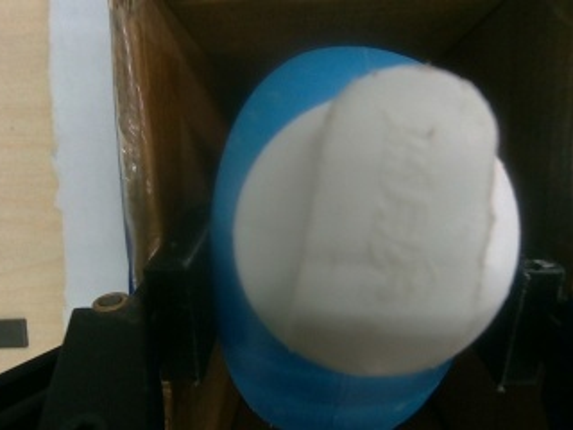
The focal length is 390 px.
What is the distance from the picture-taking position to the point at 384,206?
6.0 centimetres

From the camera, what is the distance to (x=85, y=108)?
25.3cm

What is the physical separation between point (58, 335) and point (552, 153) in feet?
1.023

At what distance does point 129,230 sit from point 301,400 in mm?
48

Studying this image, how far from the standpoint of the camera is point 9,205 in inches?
10.83

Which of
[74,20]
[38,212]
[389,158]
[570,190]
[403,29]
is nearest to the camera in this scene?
[389,158]

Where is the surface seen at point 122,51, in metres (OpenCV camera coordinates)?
(-0.033, -0.033, 0.079)

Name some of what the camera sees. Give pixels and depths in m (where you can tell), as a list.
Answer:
- white cap (382, 235): 0.061 m
- blue bottle (246, 269)

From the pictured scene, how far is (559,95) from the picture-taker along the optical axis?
0.084 metres

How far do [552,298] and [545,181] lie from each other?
0.032m

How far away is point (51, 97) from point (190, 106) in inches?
7.93

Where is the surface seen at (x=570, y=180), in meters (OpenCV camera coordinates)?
(0.061, -0.007, 0.081)

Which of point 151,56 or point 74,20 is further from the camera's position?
point 74,20

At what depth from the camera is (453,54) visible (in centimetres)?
12.4

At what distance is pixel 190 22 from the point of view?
4.20 inches

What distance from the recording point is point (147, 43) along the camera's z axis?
0.281 ft

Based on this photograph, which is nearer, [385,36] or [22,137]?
[385,36]

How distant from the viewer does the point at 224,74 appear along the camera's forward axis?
0.468 ft
